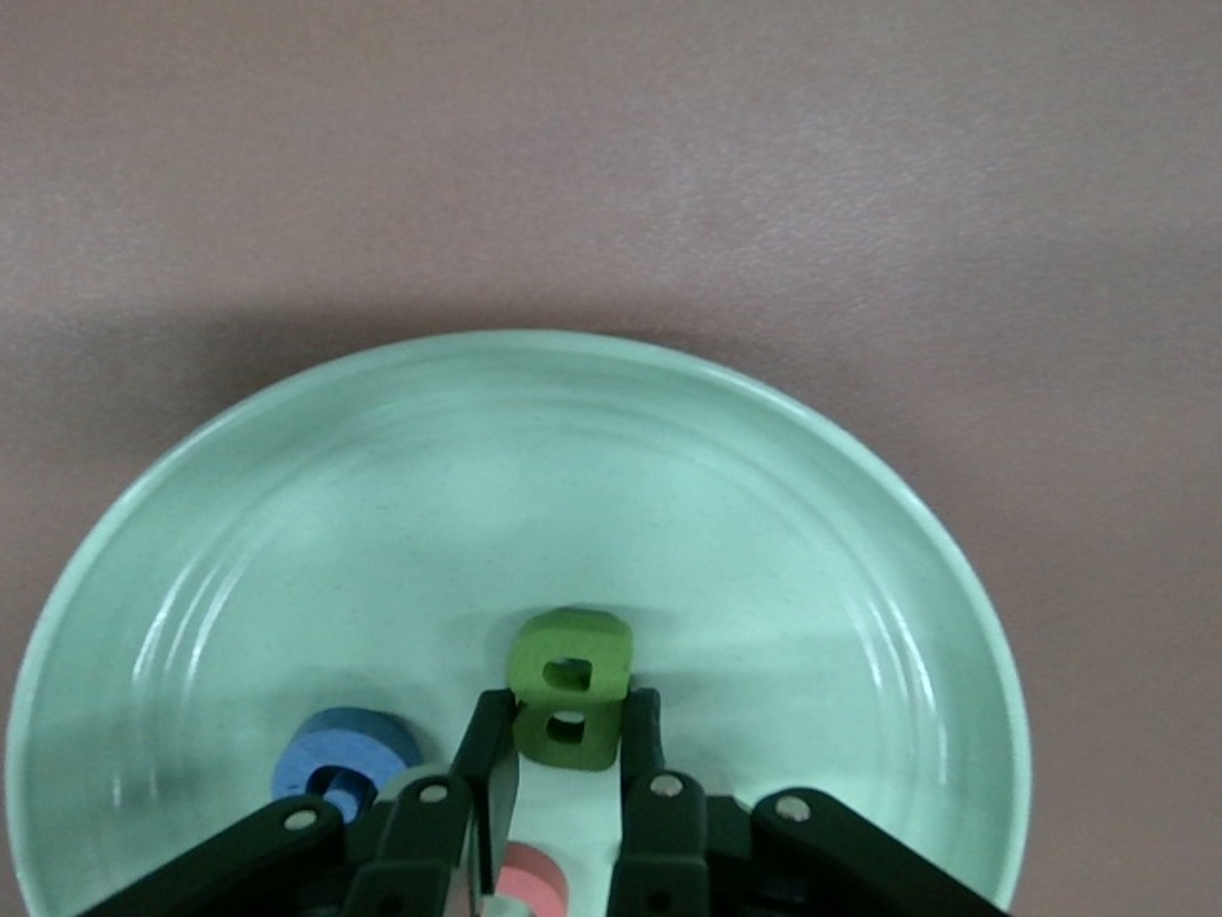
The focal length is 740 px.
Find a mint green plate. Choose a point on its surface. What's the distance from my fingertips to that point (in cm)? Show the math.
Where the fingertips would meet: at (566, 730), depth ≈ 16.4 cm
Mint green plate: at (350, 543), depth ≈ 15.3 cm
Forward = object depth − fingertip depth = 15.3 − 16.4 = -1.1 cm
Right of the fingertips ≈ -4.4 cm
Down from the fingertips ≈ -4.3 cm
Straight-line distance = √(forward² + right² + down²) = √((-1.1)² + (-4.4)² + (-4.3)²) = 6.2 cm
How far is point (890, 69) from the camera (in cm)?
14.0
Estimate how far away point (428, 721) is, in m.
0.162
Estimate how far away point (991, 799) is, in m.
0.147
